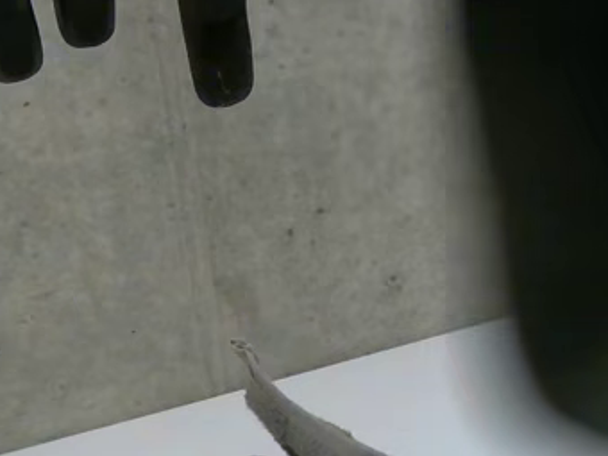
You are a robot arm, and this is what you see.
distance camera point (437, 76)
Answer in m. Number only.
0.784
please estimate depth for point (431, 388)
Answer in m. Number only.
0.692
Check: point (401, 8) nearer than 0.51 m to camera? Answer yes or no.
no
